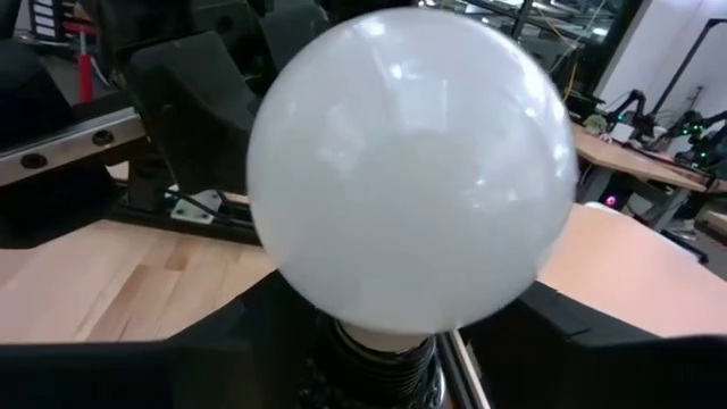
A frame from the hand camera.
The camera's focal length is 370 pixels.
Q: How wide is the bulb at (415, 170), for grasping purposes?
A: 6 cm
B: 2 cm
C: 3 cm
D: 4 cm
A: A: 6 cm
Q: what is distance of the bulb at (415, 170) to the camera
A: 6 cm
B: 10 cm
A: A: 6 cm
